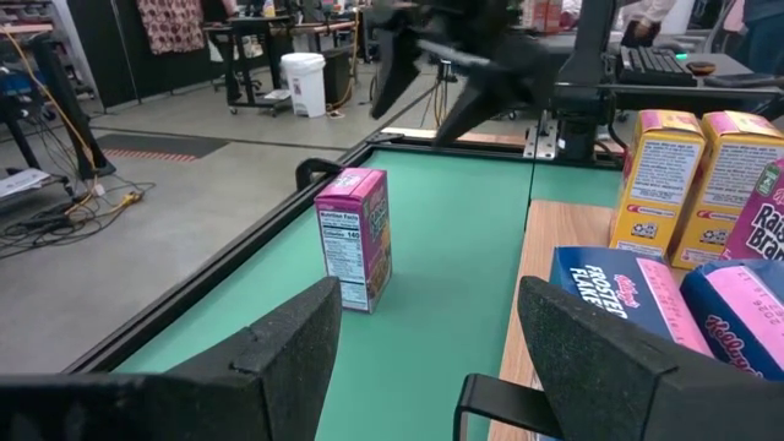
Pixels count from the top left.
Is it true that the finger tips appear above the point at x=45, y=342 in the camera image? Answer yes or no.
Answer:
Yes.
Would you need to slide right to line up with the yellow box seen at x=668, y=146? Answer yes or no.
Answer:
Yes.
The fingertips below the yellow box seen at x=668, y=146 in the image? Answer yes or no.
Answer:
Yes.
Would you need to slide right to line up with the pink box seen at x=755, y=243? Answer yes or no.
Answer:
Yes.
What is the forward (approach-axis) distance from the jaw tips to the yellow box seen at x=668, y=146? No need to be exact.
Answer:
Around 207 millimetres.
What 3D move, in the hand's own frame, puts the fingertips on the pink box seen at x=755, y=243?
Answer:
225 millimetres right, then 44 millimetres down, then 142 millimetres forward.
